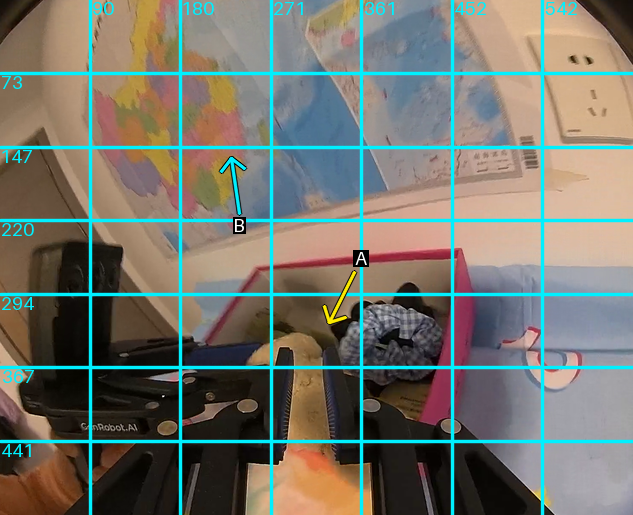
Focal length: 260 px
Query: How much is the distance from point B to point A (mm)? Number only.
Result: 264
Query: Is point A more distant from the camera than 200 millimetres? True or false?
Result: True
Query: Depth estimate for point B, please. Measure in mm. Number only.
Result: 330
